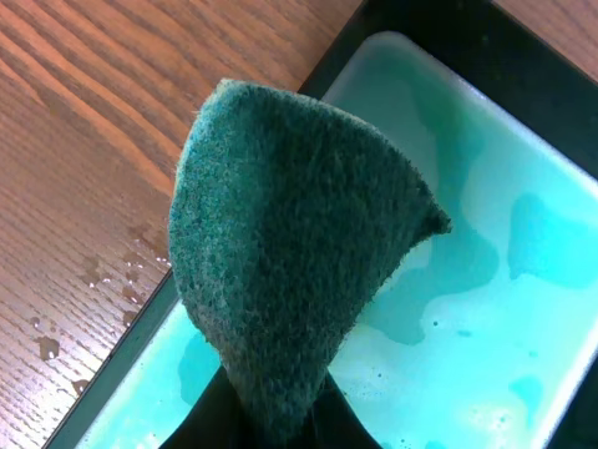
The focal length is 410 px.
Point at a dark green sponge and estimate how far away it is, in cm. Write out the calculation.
Pixel: (303, 211)
Edge pixels: (203, 330), (361, 120)
Span in pixels = √((361 - 203)² + (330 - 120)²) = 263 px
Actual span ≈ 4.9 cm
Distance = focal length · actual span / span in pixels = 410 · 4.9 / 263 = 7.6 cm
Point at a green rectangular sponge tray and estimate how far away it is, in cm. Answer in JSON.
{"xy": [475, 338], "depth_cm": 18.2}
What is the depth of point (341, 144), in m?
0.075
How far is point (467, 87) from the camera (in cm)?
18.6
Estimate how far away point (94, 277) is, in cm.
16.9
